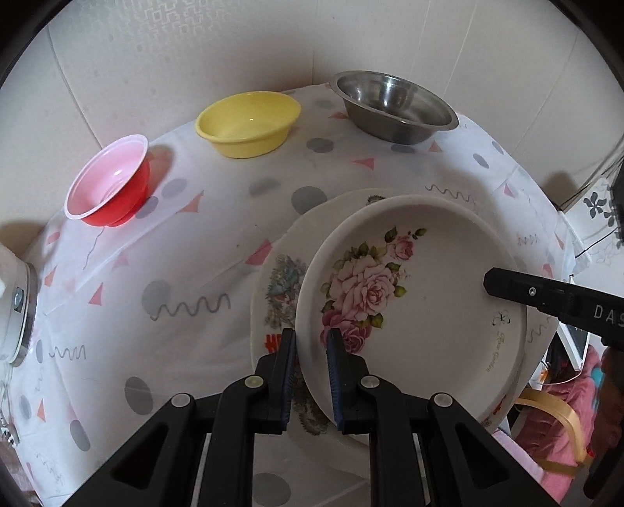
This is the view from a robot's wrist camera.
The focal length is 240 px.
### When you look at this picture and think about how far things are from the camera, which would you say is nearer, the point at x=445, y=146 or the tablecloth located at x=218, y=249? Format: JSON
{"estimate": "tablecloth located at x=218, y=249"}

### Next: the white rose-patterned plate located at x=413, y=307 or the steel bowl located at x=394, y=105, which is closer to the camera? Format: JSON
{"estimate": "white rose-patterned plate"}

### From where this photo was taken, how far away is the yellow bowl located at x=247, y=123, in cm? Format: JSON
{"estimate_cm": 25.3}

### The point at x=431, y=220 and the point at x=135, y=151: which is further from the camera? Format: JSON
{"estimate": "point at x=135, y=151"}

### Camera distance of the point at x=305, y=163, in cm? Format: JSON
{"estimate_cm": 22.6}

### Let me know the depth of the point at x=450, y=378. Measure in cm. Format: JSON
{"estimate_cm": 11.0}

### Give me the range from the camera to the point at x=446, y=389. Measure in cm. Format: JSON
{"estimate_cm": 10.8}

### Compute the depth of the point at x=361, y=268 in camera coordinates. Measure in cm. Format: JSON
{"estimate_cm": 12.2}

